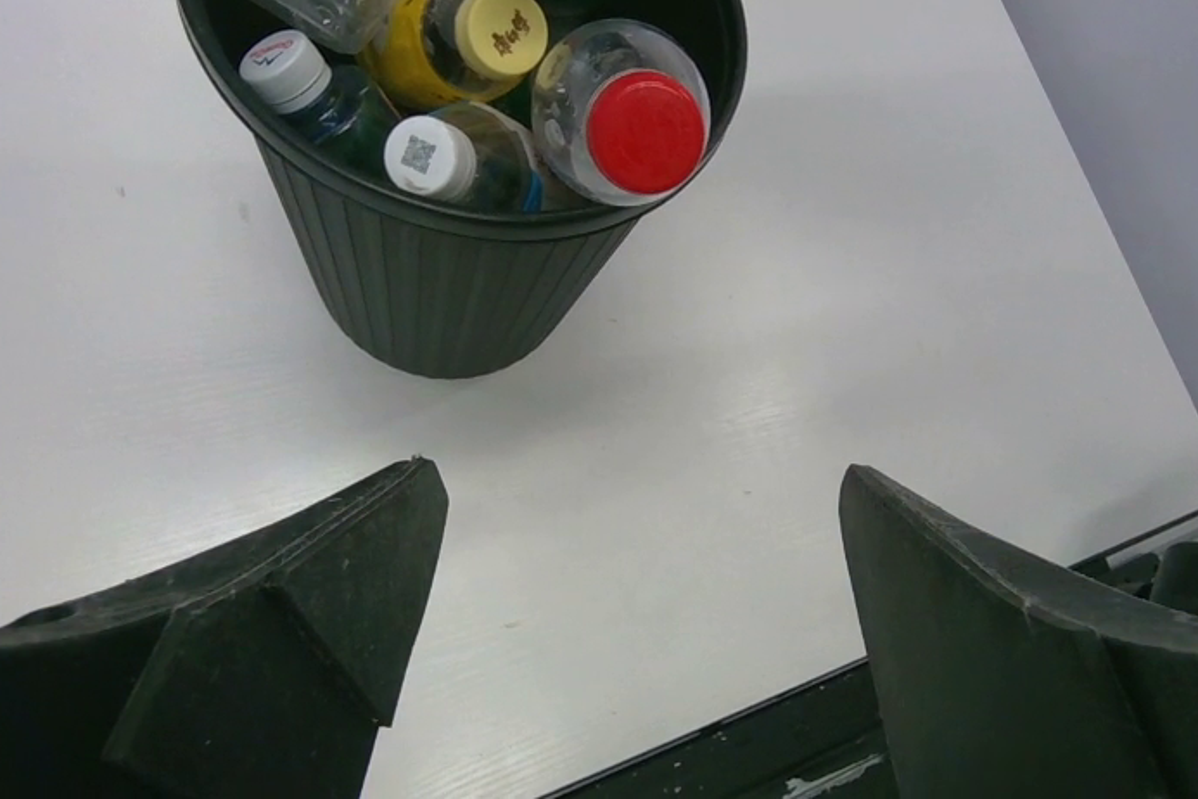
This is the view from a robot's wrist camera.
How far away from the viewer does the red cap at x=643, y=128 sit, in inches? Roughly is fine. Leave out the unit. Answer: 8
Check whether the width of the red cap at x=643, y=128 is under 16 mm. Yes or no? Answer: no
